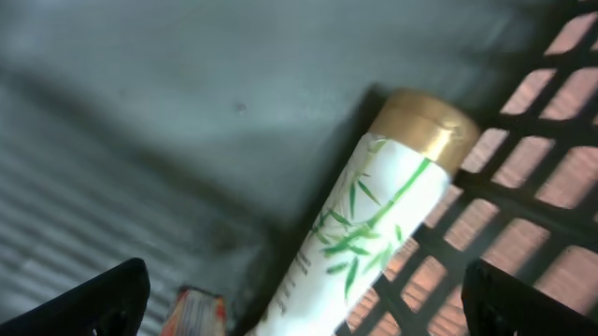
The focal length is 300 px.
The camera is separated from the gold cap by 13.8 cm.
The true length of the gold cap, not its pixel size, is 4.4 cm.
